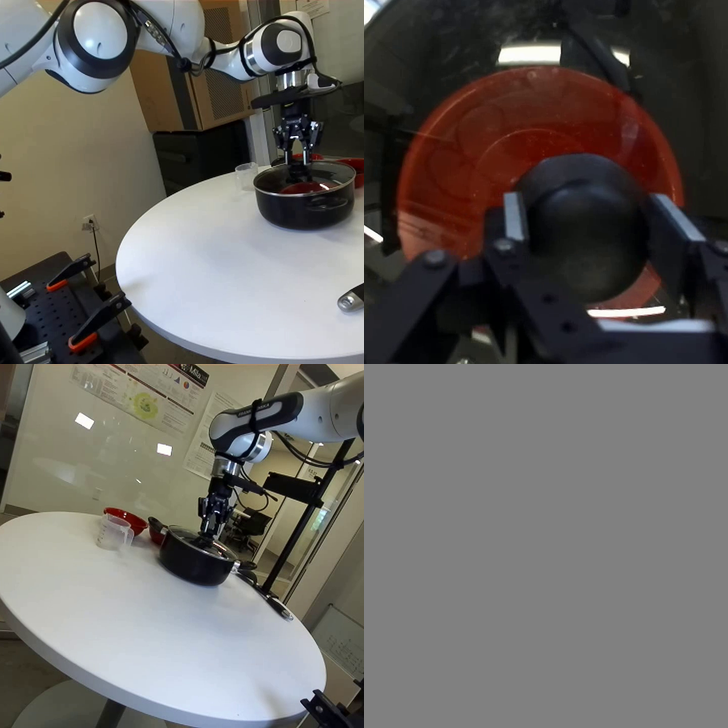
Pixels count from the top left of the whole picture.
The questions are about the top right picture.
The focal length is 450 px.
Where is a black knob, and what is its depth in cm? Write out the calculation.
Position in the image: (586, 227)
Edge pixels: (572, 154), (603, 301)
Apparent size = sqrt((603 - 572)^2 + (301 - 154)^2) = 150 px
Actual size: about 5.4 cm
Distance from the camera = focal length * actual size / apparent size = 450 * 5.4 / 150 = 16.2 cm
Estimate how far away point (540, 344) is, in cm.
8.7
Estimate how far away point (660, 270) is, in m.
0.155
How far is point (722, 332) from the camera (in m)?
0.095
